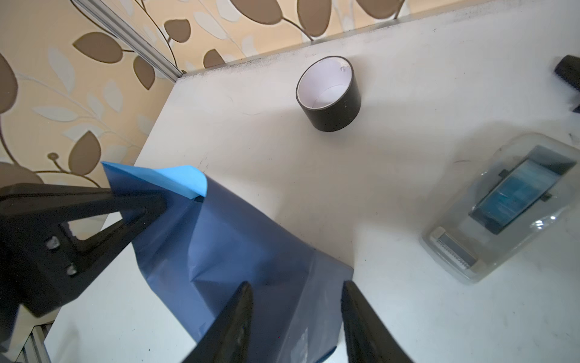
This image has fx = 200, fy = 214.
So how far away from us is the spot at pixel 455,44 in this picture?
(A) 10.0 centimetres
(B) 42.6 centimetres
(C) 16.2 centimetres
(D) 26.2 centimetres
Answer: (D) 26.2 centimetres
Which is more close to camera, the spot at pixel 264,161 or the spot at pixel 500,79?
(A) the spot at pixel 264,161
(B) the spot at pixel 500,79
Answer: (B) the spot at pixel 500,79
Distance between the spot at pixel 446,310 and the spot at pixel 500,79 please
(A) 12.1 centimetres
(B) 23.5 centimetres
Answer: (B) 23.5 centimetres
